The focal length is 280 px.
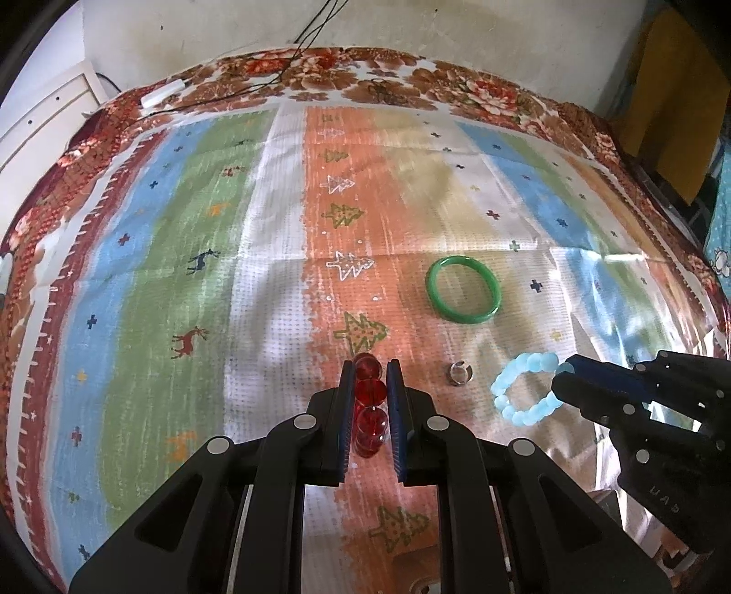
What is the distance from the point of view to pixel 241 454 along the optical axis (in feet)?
0.213

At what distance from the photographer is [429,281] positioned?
0.817ft

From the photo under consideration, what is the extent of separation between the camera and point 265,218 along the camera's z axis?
0.268 meters

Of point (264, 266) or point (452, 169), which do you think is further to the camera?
point (452, 169)

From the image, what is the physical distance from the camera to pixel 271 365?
7.40 inches

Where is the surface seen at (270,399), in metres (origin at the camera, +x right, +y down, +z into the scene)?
(-0.068, 0.066, 0.174)

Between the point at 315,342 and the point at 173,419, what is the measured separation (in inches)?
4.90

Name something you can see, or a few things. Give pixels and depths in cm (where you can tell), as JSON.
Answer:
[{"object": "pale blue bead bracelet", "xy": [525, 389]}, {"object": "striped patterned bedspread", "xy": [228, 273], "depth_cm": 22.4}, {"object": "green jade-like bangle", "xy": [464, 290]}]

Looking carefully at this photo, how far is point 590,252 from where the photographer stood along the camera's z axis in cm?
31.5

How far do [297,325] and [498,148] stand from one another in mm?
514

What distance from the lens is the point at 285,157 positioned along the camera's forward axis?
1.098 feet

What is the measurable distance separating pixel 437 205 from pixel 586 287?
220mm

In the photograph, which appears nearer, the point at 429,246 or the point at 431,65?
the point at 429,246

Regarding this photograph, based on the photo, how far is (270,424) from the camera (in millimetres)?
164

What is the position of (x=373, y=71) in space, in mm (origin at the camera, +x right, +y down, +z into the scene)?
(7, -640, 584)

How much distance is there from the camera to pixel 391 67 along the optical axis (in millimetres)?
593

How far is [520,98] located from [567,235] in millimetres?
663

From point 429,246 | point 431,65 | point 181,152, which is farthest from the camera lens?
point 431,65
